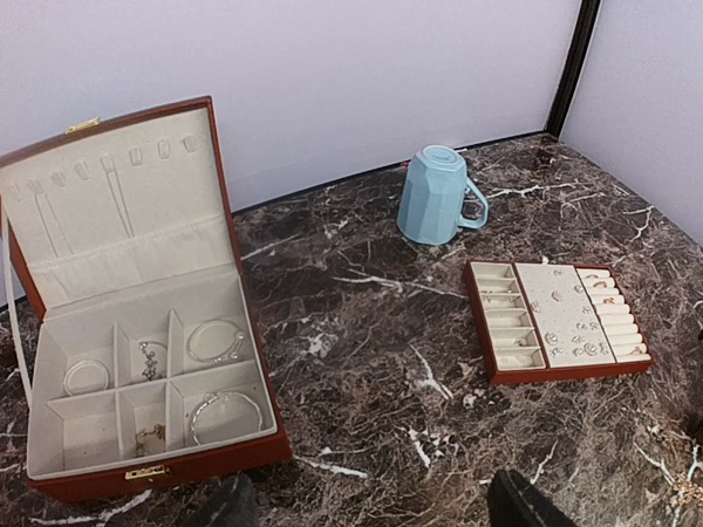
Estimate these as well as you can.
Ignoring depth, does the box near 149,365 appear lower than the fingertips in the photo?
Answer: no
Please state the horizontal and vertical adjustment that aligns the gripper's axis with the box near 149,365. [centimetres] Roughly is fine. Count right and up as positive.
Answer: [-22, -14]
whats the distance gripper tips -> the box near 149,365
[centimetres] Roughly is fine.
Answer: 35
